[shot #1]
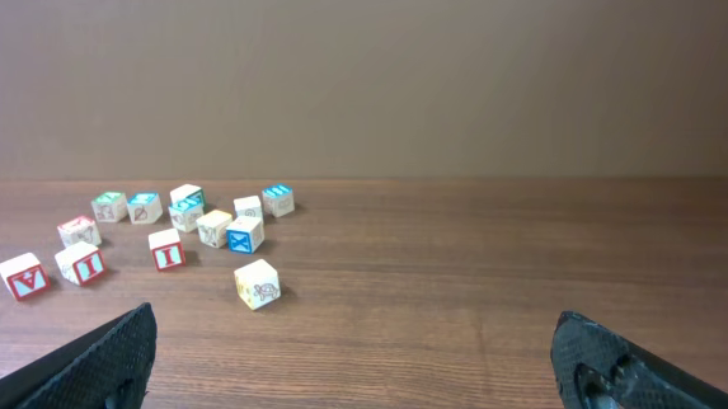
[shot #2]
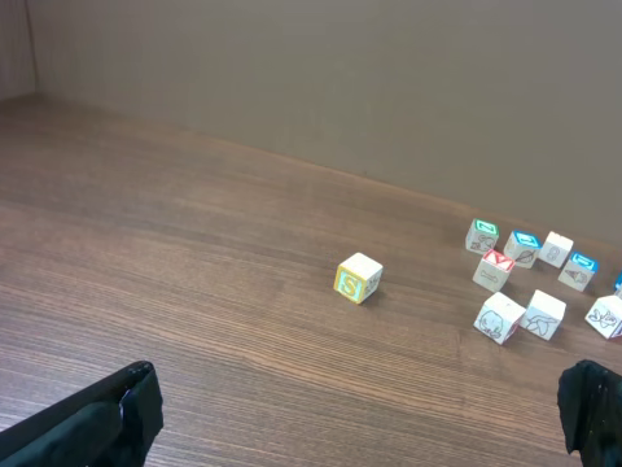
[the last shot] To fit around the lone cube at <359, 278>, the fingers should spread 39 mm.
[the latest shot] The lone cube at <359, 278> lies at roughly 368 mm from the camera.
